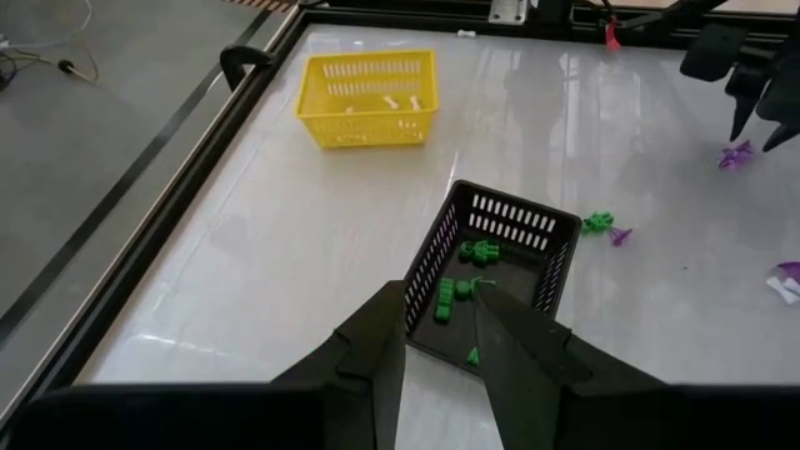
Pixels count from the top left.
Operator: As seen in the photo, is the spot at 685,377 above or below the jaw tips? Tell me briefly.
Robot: The spot at 685,377 appears below the jaw tips in the photo.
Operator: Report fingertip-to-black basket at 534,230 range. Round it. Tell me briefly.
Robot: 27 cm from the fingertips.
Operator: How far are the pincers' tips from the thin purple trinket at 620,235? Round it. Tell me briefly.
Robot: Looks like 33 cm.
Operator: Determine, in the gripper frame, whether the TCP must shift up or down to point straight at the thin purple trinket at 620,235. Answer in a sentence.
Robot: Move the gripper down.
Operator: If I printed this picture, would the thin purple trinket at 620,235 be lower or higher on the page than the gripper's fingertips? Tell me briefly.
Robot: The thin purple trinket at 620,235 is higher in the picture.
